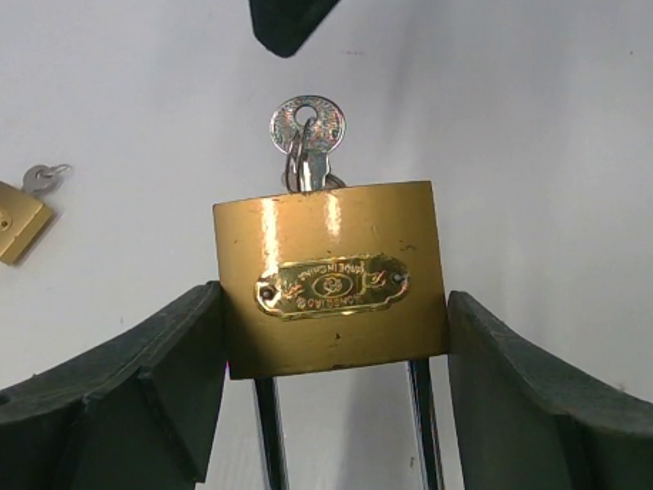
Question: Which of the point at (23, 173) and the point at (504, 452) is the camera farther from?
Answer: point at (23, 173)

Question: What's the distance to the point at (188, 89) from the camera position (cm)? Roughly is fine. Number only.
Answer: 36

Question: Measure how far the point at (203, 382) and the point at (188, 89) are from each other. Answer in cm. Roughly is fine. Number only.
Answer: 28

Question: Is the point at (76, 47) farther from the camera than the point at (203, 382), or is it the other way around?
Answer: point at (76, 47)

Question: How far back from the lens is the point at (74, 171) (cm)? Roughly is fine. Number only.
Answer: 35

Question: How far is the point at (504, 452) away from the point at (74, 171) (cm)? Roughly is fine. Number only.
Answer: 33

